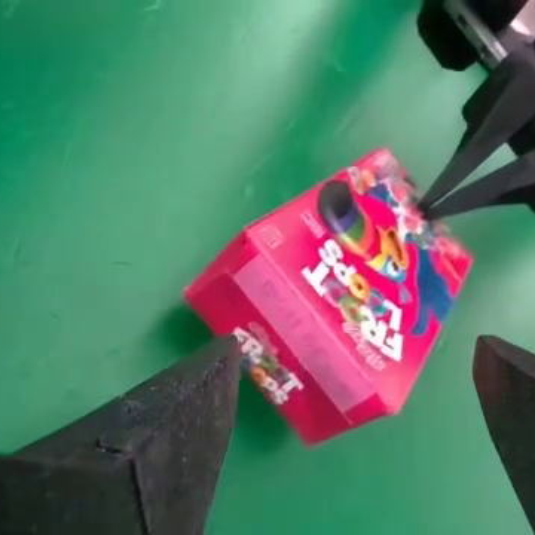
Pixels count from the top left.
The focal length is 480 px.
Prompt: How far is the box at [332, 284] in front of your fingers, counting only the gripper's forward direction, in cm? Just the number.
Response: 4.7

